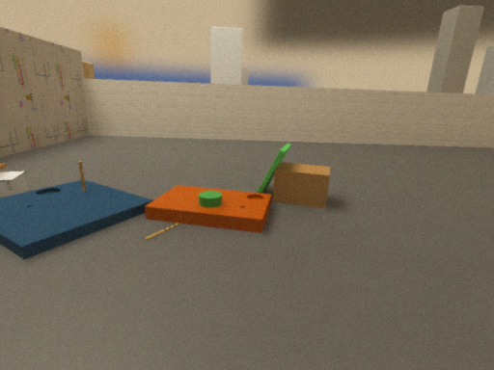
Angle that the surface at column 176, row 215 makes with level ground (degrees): 89
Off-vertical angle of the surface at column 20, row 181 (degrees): 1
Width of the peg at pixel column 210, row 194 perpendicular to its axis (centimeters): 3.3
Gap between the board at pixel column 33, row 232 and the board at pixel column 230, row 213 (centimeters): 0.7
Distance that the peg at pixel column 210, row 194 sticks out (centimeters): 1.4
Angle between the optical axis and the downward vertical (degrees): 73
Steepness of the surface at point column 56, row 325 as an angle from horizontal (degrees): 0
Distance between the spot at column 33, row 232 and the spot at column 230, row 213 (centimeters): 22.1
